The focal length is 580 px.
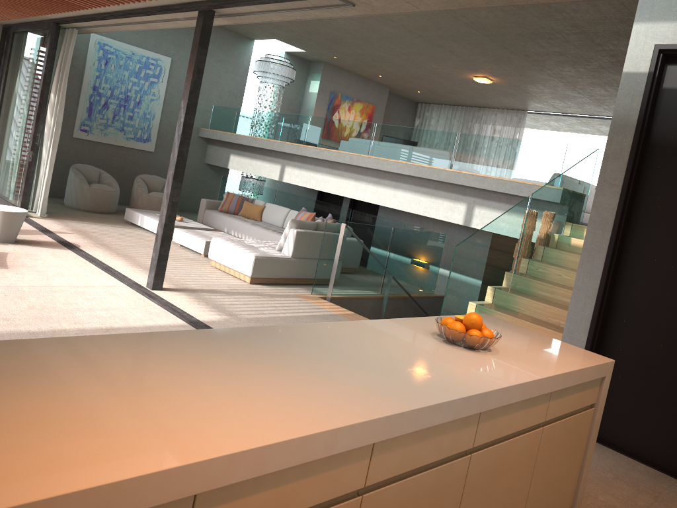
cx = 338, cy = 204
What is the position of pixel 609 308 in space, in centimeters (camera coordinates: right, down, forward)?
(208, 80, 448)

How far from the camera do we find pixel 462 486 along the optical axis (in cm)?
218

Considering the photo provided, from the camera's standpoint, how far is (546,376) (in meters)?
2.50

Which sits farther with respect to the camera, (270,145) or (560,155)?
(270,145)

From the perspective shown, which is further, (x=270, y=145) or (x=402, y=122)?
(x=402, y=122)

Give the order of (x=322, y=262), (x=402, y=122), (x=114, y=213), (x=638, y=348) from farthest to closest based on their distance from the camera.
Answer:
(x=402, y=122), (x=114, y=213), (x=322, y=262), (x=638, y=348)

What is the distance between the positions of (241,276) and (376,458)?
19.1 ft

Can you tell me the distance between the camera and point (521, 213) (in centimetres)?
650

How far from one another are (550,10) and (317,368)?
7.28 meters

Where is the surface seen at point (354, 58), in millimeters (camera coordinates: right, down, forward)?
(365, -3440, 13735)

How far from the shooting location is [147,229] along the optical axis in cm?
987

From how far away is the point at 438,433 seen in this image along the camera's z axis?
6.51 ft

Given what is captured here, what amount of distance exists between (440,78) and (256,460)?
13.4 m

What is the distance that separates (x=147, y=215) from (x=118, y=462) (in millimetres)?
8944

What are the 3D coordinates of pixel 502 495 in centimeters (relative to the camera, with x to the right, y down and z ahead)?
(69, 121, 244)

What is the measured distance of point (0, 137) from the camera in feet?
32.1

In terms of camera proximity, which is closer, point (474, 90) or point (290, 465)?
point (290, 465)

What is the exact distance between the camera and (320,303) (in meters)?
7.02

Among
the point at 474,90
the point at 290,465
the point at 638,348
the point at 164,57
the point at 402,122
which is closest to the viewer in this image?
the point at 290,465

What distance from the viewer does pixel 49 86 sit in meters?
9.09

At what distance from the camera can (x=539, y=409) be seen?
255 centimetres

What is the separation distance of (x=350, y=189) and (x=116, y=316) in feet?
19.0

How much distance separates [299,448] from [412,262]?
24.4 feet
